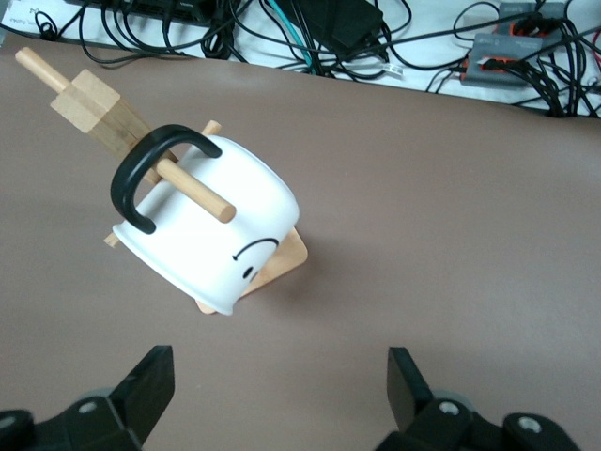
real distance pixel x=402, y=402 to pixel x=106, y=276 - 18.8 inches
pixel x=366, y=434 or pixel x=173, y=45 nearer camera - pixel x=366, y=434
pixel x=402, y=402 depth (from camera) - 4.9 inches
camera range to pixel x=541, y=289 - 18.9 inches
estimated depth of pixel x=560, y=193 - 19.9 inches
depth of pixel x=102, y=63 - 21.9 inches
